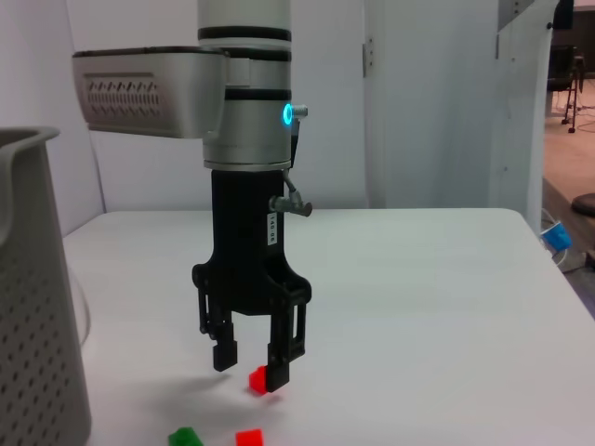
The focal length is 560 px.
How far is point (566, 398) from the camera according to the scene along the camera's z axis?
36.8cm

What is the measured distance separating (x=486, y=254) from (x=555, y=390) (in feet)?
0.779

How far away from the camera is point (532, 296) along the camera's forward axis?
50.2 cm

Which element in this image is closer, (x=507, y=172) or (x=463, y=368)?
(x=463, y=368)

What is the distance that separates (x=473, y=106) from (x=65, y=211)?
582mm

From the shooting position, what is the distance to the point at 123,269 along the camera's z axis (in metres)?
0.621

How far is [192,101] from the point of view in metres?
0.266

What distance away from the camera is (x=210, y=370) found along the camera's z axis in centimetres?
42.4

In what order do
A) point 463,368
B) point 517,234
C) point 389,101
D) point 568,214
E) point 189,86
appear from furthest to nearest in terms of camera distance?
point 568,214, point 389,101, point 517,234, point 463,368, point 189,86

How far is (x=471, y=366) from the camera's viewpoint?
40.7 centimetres

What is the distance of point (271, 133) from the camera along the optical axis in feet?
1.013

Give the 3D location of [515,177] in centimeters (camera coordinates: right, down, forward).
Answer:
(64.7, -14.4, 164.7)

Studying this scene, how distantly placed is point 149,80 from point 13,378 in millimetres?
155

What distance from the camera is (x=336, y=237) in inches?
26.67

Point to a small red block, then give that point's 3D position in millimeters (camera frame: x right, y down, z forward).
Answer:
(258,379), at (-22, 104, 387)

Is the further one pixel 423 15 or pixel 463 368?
pixel 423 15

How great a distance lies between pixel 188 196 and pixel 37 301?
551 mm

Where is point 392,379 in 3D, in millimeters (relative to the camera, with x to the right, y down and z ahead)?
(71, 107, 398)
